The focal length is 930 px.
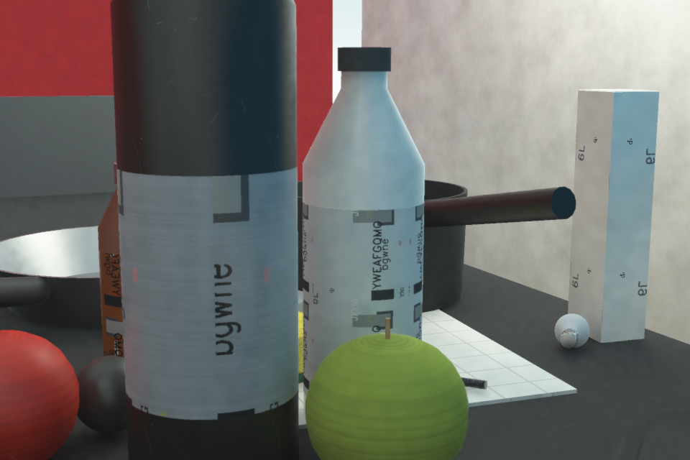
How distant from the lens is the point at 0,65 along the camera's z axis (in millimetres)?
3464

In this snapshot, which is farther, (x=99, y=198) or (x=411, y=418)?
(x=99, y=198)

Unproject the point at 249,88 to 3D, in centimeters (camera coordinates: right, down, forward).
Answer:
(-4.3, -6.3, 41.9)

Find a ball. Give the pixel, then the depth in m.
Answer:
(103, 394), 0.504 m

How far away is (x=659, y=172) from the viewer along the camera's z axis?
1044 mm

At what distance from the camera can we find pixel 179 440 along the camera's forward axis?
442 mm

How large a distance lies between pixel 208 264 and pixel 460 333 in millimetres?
337

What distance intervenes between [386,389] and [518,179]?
89.7cm

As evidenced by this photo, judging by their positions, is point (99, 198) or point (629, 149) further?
point (99, 198)

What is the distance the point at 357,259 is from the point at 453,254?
1.001ft

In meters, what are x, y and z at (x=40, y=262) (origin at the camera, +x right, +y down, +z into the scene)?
(-0.286, 0.031, 0.877)

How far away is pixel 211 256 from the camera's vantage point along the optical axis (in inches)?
16.75

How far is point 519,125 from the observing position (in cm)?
127.6

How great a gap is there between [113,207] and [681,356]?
1.354 ft

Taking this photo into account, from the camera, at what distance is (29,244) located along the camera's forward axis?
87.7cm

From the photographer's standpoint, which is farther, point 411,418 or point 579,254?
point 579,254

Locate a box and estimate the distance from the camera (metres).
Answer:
[613,210], 0.688 metres

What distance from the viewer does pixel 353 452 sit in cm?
43.1

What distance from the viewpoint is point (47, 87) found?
367.7cm
